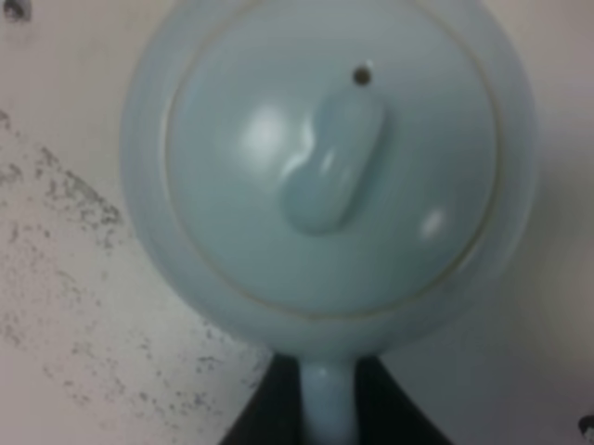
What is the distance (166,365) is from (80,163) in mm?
75

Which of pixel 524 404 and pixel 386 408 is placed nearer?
pixel 386 408

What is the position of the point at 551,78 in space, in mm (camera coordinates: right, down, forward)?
(82, -48, 182)

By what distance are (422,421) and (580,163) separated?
0.127 meters

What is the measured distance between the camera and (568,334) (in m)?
0.180

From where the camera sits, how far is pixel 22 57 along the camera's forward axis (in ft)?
0.640

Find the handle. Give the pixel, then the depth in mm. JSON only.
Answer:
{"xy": [327, 412], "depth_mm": 101}

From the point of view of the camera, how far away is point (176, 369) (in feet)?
0.621

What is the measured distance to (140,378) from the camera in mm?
190

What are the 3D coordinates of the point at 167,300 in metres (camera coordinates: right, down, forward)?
(-0.043, 0.025, 0.190)

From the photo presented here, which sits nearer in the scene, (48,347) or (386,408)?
(386,408)

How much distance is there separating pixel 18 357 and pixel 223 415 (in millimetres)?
73

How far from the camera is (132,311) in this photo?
0.626 ft

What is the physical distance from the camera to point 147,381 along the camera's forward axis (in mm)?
190

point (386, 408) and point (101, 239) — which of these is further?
point (101, 239)

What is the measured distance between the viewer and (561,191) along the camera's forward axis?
0.593 feet

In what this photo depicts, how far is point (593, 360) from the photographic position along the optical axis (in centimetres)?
17.9

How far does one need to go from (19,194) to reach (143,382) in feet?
0.254
